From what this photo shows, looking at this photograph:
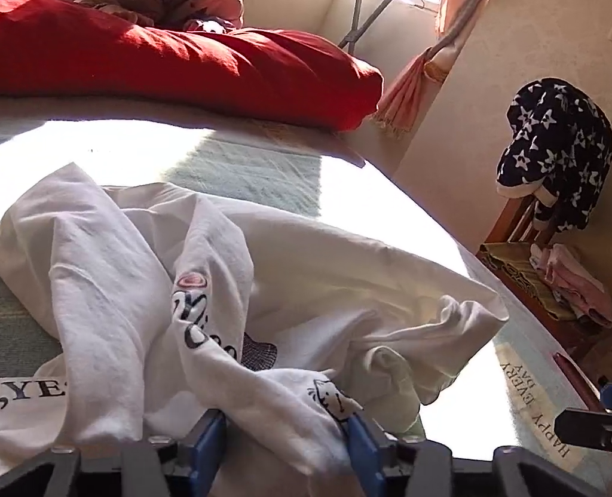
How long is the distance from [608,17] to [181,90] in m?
1.523

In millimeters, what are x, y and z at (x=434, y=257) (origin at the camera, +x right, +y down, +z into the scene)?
(173, 9, 584)

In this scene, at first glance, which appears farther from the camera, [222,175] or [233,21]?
[233,21]

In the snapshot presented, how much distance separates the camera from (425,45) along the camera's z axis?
6.384 feet

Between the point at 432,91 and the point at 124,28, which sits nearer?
the point at 124,28

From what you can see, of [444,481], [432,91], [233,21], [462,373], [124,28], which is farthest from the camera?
[432,91]

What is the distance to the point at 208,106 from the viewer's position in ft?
2.314

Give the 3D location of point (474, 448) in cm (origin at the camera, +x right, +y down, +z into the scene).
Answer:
(13.1, 14.9, 29.8)

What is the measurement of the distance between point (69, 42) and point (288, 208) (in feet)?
1.321

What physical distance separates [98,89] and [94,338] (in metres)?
0.551

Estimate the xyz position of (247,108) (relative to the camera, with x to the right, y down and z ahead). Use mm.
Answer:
(-99, -246, 746)

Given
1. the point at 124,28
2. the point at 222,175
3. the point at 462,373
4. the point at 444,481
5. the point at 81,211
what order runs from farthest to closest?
the point at 124,28
the point at 222,175
the point at 462,373
the point at 81,211
the point at 444,481

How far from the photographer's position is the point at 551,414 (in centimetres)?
39.1

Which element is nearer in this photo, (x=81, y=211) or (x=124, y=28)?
(x=81, y=211)

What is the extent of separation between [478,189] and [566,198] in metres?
0.549

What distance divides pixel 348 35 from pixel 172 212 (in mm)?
2418

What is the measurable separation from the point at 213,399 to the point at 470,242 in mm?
1683

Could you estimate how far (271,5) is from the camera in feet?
7.676

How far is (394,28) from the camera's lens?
83.46 inches

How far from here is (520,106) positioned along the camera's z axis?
1.145m

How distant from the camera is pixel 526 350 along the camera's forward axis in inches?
18.78

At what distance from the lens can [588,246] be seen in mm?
1285

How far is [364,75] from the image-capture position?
900 mm
